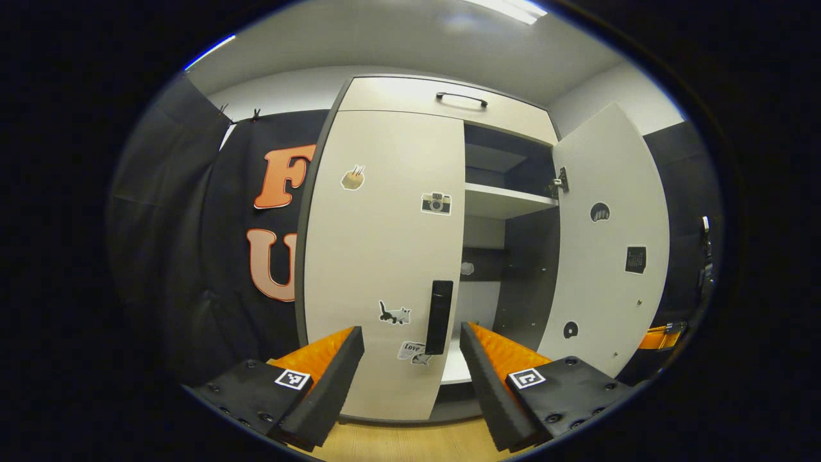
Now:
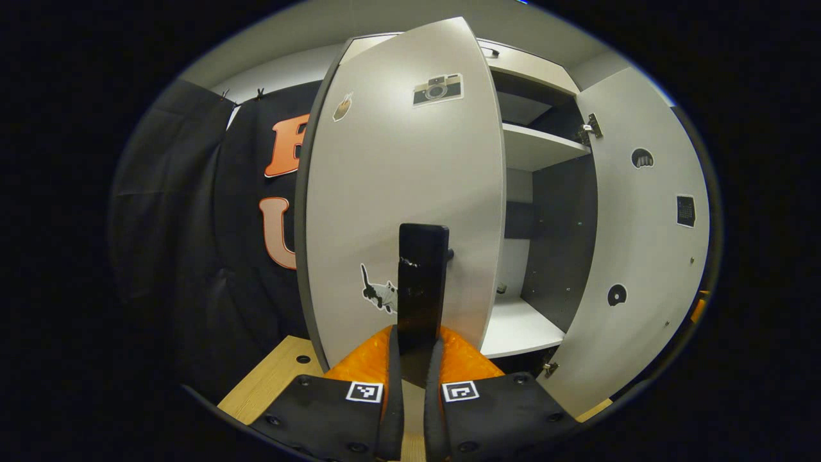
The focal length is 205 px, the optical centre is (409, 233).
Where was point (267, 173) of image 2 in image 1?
[256, 204]
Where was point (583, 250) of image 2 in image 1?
[546, 292]
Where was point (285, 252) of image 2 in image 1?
[270, 283]
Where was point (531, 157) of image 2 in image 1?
[504, 208]
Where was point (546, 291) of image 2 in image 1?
[515, 326]
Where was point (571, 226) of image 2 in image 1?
[536, 271]
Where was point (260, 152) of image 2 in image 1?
[250, 180]
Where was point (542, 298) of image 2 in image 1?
[511, 332]
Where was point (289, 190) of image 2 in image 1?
[278, 226]
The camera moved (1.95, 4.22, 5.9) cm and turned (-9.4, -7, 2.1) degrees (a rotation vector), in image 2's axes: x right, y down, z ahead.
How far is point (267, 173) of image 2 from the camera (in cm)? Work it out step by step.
In image 1: (256, 204)
Lens distortion: too large to triangulate
Depth ~ 62.7 cm
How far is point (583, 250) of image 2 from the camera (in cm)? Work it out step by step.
In image 1: (546, 292)
Lens distortion: too large to triangulate
Depth ~ 29.4 cm
